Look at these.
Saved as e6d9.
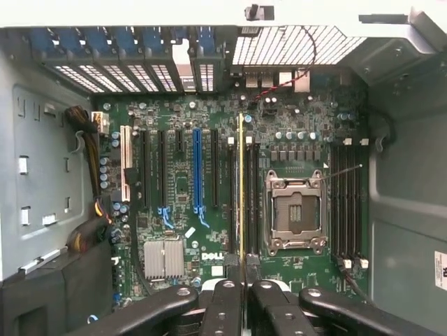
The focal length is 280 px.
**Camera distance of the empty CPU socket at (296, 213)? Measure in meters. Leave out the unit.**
0.330

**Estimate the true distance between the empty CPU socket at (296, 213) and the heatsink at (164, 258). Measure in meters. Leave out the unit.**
0.164

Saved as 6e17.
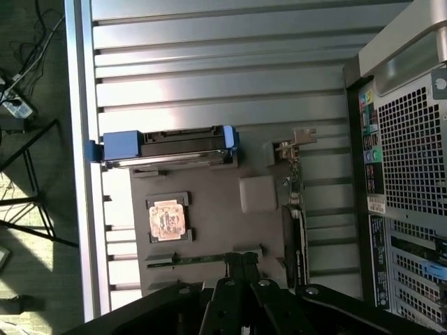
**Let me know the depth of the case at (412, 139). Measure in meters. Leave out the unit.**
0.254

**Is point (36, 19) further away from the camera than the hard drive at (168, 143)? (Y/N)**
Y.

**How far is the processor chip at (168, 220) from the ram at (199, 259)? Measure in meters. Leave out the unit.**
0.062

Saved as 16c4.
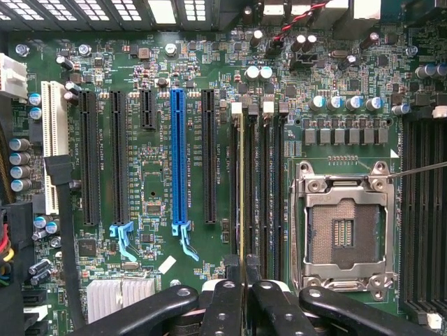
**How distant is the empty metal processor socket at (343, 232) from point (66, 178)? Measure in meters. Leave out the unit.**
0.193

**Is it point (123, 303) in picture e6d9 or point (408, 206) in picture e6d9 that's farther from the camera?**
point (123, 303) in picture e6d9

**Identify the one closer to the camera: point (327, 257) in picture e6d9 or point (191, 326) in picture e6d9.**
point (191, 326) in picture e6d9

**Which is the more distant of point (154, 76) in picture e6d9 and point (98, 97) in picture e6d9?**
point (98, 97) in picture e6d9

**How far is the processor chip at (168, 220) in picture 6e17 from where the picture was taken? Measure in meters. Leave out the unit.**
0.342

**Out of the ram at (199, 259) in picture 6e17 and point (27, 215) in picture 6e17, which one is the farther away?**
point (27, 215) in picture 6e17

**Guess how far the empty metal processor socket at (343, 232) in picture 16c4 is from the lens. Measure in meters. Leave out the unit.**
0.198

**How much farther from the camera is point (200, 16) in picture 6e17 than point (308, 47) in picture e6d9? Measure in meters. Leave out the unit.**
0.123

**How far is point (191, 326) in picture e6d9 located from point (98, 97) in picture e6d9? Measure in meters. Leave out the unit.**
0.297

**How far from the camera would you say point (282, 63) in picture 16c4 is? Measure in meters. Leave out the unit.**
0.194

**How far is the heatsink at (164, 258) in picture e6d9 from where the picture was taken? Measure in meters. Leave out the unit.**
0.320

